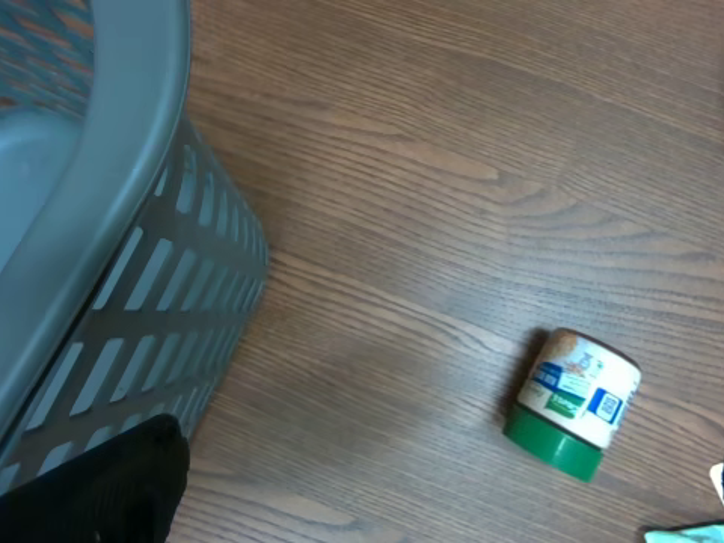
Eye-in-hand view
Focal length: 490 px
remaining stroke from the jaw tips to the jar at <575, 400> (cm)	17.1
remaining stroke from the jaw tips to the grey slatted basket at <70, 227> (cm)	1.9
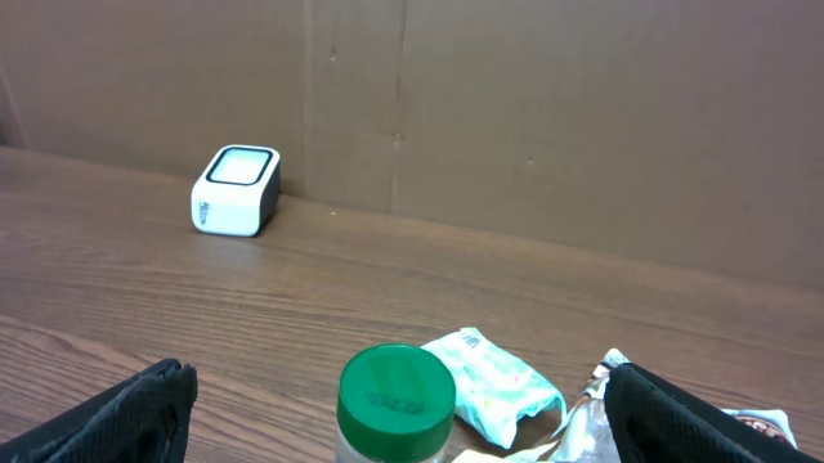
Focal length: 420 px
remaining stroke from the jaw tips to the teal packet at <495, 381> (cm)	17.1
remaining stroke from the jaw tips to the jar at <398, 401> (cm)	8.9
